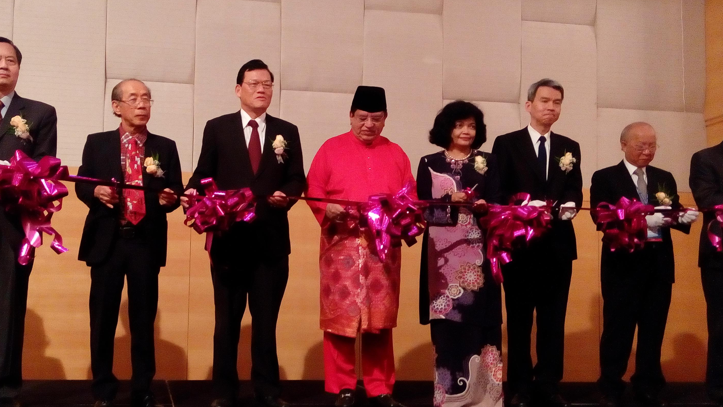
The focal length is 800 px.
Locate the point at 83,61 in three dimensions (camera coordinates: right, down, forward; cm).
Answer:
(-185, -94, 521)

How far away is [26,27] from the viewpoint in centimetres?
511

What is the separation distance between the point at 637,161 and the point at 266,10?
8.74 feet

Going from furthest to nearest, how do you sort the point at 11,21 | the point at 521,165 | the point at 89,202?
the point at 11,21, the point at 521,165, the point at 89,202

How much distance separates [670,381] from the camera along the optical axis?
5581 millimetres

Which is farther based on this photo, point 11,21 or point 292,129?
point 11,21

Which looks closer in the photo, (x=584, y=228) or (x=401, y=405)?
(x=401, y=405)

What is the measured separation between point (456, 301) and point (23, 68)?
3261 mm

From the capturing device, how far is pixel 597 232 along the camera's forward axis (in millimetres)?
5724

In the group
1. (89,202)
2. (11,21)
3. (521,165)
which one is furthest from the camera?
(11,21)

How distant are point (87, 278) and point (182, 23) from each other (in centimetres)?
184

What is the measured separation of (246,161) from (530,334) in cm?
182

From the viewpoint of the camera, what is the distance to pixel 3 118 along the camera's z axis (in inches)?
133

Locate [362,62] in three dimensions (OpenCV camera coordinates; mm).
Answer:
(3, -995, 5691)

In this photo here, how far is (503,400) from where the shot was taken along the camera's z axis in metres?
3.94

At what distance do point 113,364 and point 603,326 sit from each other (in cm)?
304

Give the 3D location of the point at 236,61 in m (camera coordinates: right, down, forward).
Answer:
(-0.86, -0.98, 5.47)

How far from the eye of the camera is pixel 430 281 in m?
3.82

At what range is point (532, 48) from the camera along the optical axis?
6010 millimetres

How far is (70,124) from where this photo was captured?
5.17 meters

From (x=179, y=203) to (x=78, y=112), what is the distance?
2.14m

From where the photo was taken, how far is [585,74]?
6095 millimetres
